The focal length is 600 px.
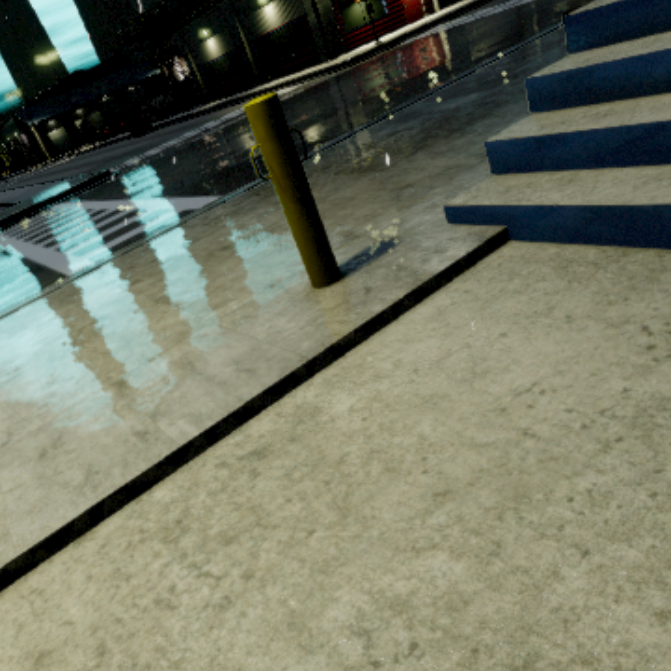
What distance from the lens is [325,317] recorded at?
3574 mm

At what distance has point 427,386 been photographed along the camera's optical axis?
275cm

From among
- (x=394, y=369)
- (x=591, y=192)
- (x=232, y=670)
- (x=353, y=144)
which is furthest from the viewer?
(x=353, y=144)

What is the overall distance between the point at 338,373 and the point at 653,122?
2.16 metres

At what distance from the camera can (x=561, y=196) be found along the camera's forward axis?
11.8 feet

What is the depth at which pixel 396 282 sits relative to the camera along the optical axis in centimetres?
368

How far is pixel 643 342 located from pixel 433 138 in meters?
4.86

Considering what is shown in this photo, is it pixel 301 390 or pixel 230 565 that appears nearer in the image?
pixel 230 565

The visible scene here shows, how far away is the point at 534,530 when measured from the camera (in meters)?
1.85

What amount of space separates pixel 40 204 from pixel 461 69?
15.0 meters

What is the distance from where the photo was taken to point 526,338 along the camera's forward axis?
9.31ft

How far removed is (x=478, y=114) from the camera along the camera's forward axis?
714 centimetres

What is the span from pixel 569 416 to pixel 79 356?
365 centimetres

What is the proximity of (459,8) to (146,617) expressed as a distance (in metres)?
33.1

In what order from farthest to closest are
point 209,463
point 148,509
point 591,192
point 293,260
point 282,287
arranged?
point 293,260 > point 282,287 > point 591,192 > point 209,463 > point 148,509

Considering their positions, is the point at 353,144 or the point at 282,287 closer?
the point at 282,287

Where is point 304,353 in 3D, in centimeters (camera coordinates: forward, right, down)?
(325, -18, 11)

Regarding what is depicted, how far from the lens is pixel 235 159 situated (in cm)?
1374

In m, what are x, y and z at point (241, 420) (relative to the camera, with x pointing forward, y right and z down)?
(2.98, -0.48, 0.44)

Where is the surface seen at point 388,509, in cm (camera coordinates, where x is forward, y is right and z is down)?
(213, 19, 64)

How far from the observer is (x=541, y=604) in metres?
1.62

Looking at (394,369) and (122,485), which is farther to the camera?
(394,369)

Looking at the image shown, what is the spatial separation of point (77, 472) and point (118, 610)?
102 cm
